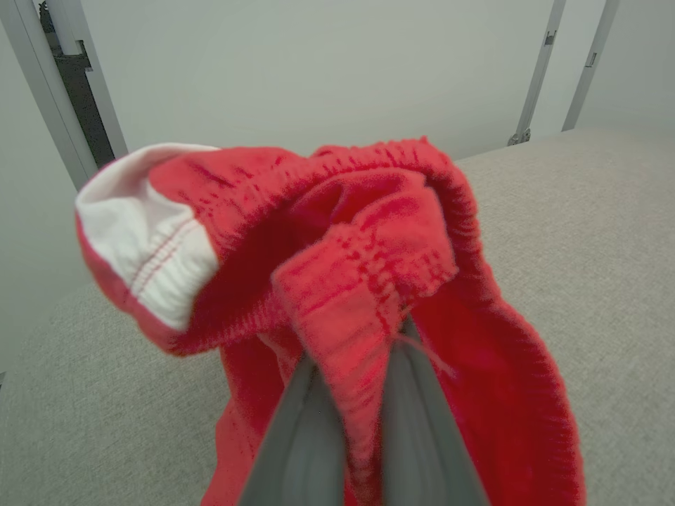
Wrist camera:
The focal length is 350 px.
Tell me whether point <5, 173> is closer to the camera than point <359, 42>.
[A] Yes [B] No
[A]
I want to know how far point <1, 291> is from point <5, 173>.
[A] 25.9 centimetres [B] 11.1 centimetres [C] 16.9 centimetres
[C]
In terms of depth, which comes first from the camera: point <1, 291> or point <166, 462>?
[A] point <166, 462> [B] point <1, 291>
[A]
